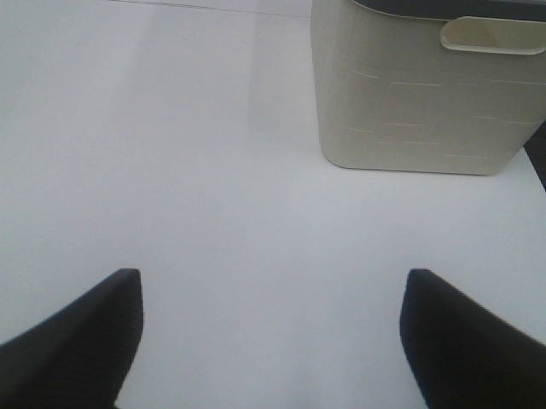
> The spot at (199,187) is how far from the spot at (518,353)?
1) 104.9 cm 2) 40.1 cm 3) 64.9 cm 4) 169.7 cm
2
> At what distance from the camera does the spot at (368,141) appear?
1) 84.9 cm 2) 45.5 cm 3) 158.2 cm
2
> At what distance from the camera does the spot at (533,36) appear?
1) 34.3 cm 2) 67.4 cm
1
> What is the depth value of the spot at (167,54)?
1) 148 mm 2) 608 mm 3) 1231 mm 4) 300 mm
2
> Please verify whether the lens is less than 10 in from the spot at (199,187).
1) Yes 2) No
2
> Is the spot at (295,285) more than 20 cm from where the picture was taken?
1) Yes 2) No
1
